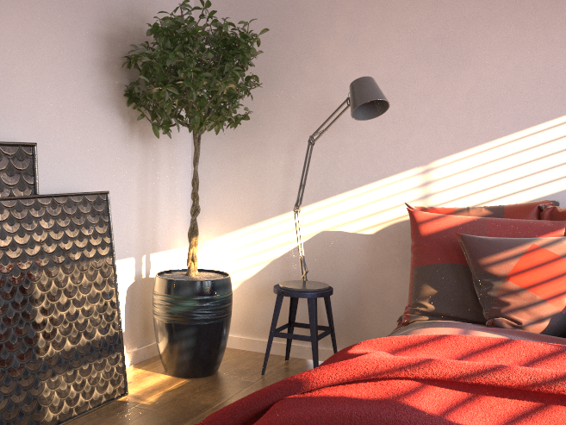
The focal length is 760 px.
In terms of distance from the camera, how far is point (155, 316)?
13.5ft

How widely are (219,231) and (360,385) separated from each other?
256cm

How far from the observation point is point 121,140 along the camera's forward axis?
415 centimetres

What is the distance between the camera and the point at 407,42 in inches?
166

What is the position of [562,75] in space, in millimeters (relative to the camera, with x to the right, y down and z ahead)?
(1429, -701, 3903)

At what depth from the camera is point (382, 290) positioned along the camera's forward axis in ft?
14.3

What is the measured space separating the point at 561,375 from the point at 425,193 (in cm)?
221

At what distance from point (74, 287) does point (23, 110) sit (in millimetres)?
837

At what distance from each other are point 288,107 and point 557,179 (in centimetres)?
158

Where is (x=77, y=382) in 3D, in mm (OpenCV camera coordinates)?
(-941, 779, 3500)

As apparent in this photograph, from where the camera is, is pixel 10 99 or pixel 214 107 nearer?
pixel 10 99

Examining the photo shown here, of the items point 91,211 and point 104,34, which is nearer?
point 91,211

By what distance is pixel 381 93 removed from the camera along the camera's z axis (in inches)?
144

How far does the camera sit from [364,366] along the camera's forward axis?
2.29 m

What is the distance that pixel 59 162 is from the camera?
370cm

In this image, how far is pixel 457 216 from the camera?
12.0ft

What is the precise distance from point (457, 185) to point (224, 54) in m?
1.44

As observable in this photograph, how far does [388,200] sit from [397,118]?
462 mm

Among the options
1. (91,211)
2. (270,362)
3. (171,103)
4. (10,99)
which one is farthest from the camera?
(270,362)

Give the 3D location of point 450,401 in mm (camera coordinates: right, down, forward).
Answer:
(476, 537, 2169)

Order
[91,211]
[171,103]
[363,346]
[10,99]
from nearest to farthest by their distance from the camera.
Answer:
[363,346] → [10,99] → [91,211] → [171,103]

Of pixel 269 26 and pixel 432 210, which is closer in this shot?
pixel 432 210

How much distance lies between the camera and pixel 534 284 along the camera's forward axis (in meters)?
3.21
